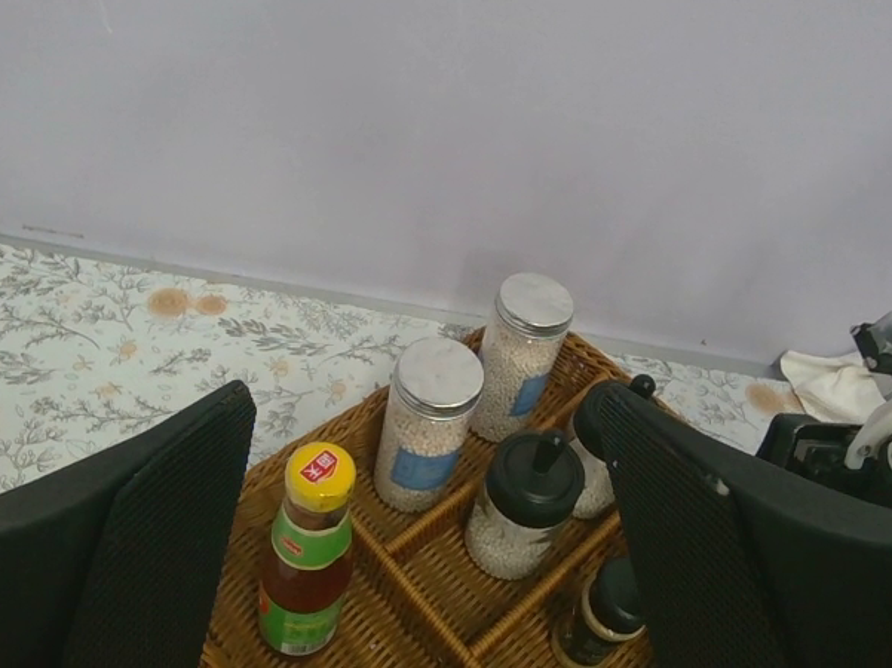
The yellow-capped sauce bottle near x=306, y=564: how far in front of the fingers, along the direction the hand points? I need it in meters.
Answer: around 0.031 m
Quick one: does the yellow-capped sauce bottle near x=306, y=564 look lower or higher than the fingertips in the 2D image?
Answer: lower
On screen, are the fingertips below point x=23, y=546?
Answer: no
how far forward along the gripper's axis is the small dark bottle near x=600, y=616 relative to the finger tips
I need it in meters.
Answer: around 0.026 m
